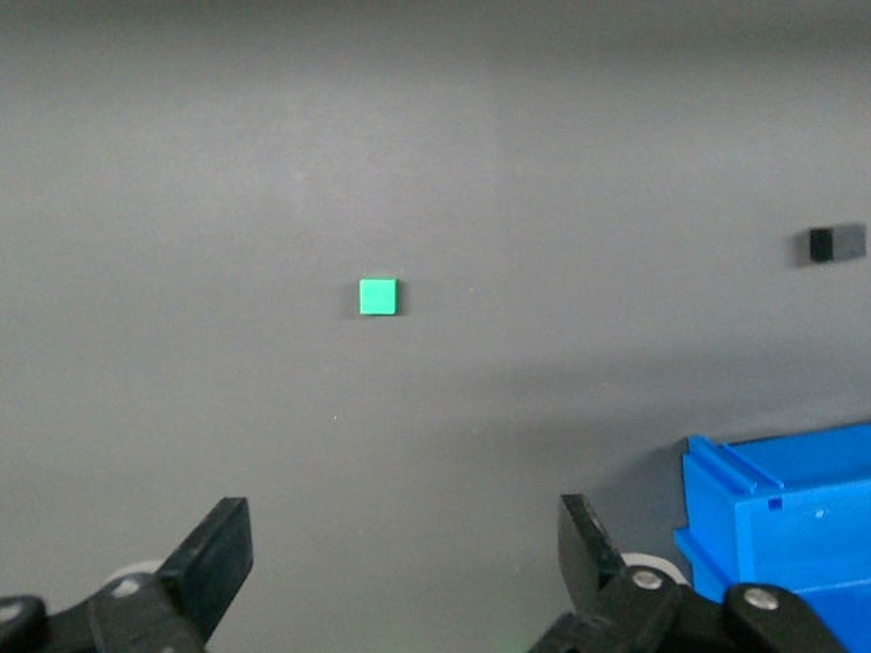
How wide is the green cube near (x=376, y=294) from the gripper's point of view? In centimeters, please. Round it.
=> I'd say 4 centimeters.
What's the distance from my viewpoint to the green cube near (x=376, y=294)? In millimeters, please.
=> Approximately 555 millimeters.
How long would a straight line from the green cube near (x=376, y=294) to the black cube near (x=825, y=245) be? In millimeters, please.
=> The distance is about 480 millimeters.
